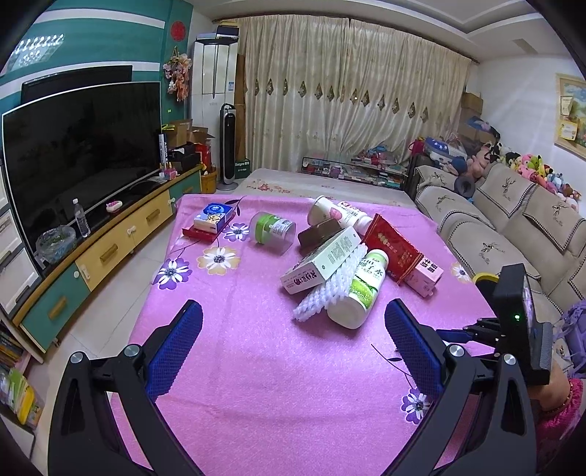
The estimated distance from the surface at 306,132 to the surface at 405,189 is 1.45 m.
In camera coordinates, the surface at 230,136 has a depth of 2.21 m.
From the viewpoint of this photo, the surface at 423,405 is 0.17 m away.
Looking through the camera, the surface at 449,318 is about 0.28 m away.
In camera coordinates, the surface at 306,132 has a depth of 2.70 m.
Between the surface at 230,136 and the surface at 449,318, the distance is 2.49 m.
